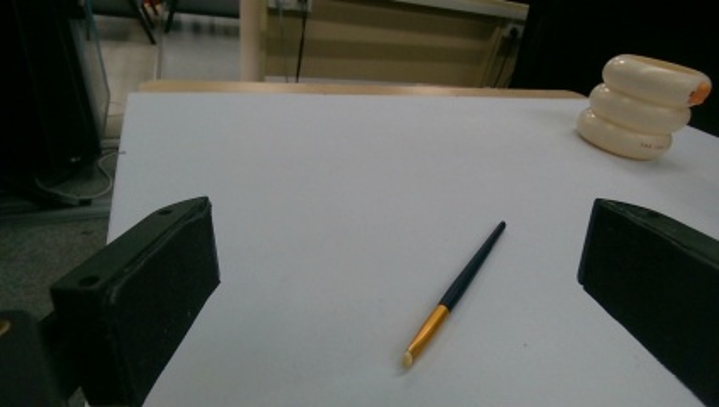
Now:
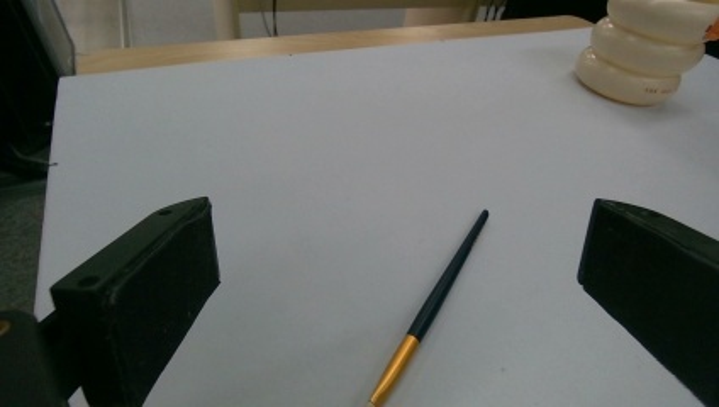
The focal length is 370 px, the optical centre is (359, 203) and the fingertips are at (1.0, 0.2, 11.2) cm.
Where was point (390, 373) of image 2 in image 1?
[425, 331]
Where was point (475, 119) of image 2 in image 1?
[489, 156]
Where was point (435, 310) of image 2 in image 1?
[462, 290]
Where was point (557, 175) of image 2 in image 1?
[565, 204]
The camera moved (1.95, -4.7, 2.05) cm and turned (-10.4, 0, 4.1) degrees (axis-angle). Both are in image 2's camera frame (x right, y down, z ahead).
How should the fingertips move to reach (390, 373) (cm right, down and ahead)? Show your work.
Match in image 1: (425, 331)
Lens distortion: small
Corrected for the turn = (425, 331) rotated by (10.4, 0, -4.1) degrees = (428, 255)
Shift in y = 255 − 373 = -118 px
Pixels from centre = 255 − 203 = 52 px
Depth = (focal length × move down − pixels from centre × move ahead) / shift = (370 × (-4.7) − 52 × 2.05) / (-118) = (-1739 − 106.6) / (-118) = -1845.6 / (-118) = 15.6 cm
Right of the camera = (x − centre x) × depth / focal length = (390 − 359) × 15.6 / 370 = 1.3 cm
Down from the camera = (y − centre y) × depth / focal length = (373 − 203) × 15.6 / 370 = 7.2 cm
Offset = (right, down, depth) − fingertips = (1.3, 7.2, 15.6) − (1.0, 0.2, 11.2) = (0.3, 7.0, 4.4) cm
Is that point where the fingertips would close? no
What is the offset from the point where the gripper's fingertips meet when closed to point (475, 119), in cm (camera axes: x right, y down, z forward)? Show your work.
Match in image 1: (489, 156)
Lens distortion: small
Corrected for the turn = (489, 156) rotated by (10.4, 0, -4.1) degrees = (488, 76)
Shift in y = 76 − 119 = -43 px
Pixels from centre = 76 − 203 = -127 px
Depth = (focal length × move down − pixels from centre × move ahead) / shift = (370 × (-4.7) − (-127) × 2.05) / (-43) = (-1739 − (-260.35)) / (-43) = -1478.65 / (-43) = 34.4 cm
Right of the camera = (x − centre x) × depth / focal length = (475 − 359) × 34.4 / 370 = 10.8 cm
Down from the camera = (y − centre y) × depth / focal length = (119 − 203) × 34.4 / 370 = -7.8 cm
Offset = (right, down, depth) − fingertips = (10.8, -7.8, 34.4) − (1.0, 0.2, 11.2) = (9.8, -8.0, 23.2) cm
Is that point where the fingertips would close? no
